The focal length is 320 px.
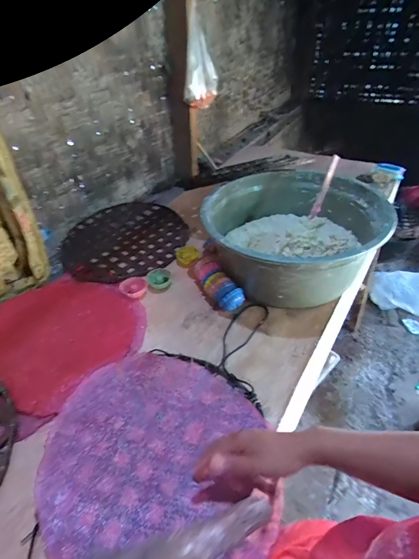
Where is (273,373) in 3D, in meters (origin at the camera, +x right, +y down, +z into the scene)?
(0.120, 0.177, 0.612)

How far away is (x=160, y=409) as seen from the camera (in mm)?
564

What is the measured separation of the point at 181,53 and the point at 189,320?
102.8 cm

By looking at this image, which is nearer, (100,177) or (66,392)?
(66,392)

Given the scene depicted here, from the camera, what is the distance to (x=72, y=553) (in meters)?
0.414

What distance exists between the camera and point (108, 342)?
2.194 ft

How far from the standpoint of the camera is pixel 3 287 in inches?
33.11

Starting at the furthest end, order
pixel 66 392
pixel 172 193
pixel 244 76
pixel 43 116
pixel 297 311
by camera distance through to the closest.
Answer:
pixel 244 76, pixel 172 193, pixel 43 116, pixel 297 311, pixel 66 392

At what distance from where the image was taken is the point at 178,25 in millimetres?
1135

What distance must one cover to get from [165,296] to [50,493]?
443 mm

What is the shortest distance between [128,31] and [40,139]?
479mm

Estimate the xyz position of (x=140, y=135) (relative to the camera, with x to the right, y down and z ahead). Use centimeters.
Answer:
(-26.7, -55.8, 124.8)

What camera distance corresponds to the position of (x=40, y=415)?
55.9 cm

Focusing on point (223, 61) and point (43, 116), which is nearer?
point (43, 116)

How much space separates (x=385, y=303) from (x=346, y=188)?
1295mm

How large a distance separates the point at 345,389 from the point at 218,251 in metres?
1.151

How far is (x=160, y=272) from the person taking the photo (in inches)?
32.27

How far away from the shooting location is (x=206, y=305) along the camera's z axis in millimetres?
763

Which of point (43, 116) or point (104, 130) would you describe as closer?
point (43, 116)

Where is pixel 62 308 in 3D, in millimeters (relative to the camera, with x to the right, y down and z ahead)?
(-328, 65, 718)

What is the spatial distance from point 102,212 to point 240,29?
3.974ft

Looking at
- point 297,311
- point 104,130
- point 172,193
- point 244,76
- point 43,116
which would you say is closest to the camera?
point 297,311

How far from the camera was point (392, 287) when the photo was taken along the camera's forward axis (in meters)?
1.830
